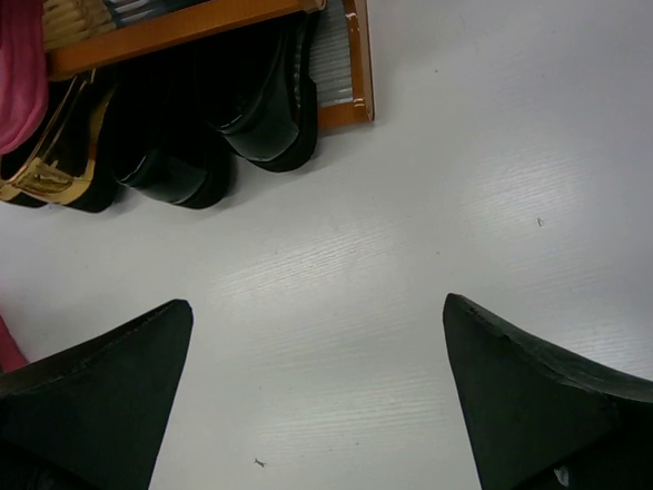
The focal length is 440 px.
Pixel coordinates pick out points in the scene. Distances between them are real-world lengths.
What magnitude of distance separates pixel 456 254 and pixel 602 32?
0.223 m

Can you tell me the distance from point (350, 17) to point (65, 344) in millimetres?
520

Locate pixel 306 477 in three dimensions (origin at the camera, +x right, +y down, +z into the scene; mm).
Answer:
(-21, 240, 451)

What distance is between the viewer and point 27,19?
345 millimetres

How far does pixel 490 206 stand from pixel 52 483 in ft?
1.256

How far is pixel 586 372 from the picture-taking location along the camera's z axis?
81 millimetres

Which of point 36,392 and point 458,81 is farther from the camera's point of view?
point 458,81

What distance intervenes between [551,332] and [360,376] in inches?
7.06

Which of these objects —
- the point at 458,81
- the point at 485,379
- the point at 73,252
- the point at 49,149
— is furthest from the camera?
the point at 73,252

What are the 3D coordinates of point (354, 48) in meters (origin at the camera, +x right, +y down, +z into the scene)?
(0.025, -0.178, 0.398)

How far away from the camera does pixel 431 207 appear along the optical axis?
413mm

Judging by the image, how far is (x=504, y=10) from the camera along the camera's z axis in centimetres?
39.4

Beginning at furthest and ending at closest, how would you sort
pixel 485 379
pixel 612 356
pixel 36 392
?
pixel 612 356, pixel 485 379, pixel 36 392

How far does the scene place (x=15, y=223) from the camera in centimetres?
59.8

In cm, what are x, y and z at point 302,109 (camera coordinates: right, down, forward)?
(-2.2, -12.1, 39.5)

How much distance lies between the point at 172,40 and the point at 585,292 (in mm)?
387

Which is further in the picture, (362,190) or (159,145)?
(362,190)

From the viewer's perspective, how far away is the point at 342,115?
1.384 feet

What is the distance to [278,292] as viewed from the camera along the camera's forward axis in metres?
0.464

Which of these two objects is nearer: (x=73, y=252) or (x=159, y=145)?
(x=159, y=145)

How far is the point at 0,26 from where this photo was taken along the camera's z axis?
331 mm

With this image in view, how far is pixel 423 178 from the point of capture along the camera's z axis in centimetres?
41.6

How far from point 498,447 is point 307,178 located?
0.377 metres
